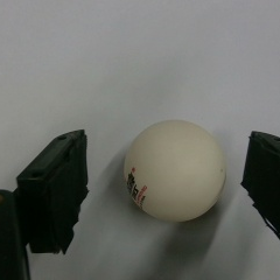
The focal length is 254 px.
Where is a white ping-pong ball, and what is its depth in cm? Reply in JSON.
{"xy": [175, 170], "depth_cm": 8.6}
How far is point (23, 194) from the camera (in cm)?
6.7
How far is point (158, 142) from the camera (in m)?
0.09
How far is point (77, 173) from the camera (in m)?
0.09
